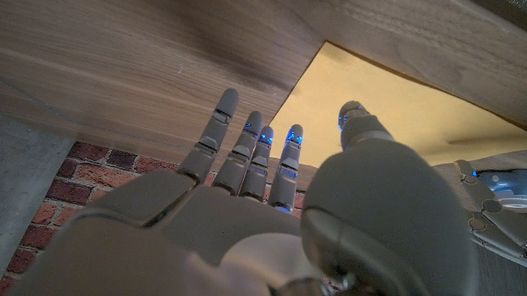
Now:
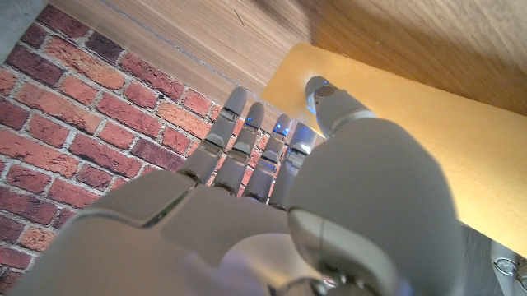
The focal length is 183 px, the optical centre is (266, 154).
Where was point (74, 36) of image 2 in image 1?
[98, 158]
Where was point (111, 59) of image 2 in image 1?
[128, 166]
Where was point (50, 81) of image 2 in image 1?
[82, 200]
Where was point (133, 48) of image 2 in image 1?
[144, 153]
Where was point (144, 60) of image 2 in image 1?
[154, 158]
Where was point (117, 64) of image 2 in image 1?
[133, 169]
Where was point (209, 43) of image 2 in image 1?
hidden
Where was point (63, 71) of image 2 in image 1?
[92, 188]
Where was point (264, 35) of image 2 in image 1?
hidden
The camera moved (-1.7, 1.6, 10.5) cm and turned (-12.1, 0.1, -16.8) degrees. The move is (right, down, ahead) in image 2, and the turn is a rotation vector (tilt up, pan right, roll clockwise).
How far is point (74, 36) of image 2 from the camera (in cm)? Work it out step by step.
Same point in image 1: (98, 158)
Lens distortion: small, but non-square pixels can throw off triangulation
Depth ≈ 53.4 cm
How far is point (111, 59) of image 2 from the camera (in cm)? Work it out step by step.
Same point in image 1: (128, 166)
Lens distortion: small, but non-square pixels can throw off triangulation
Depth ≈ 56.4 cm
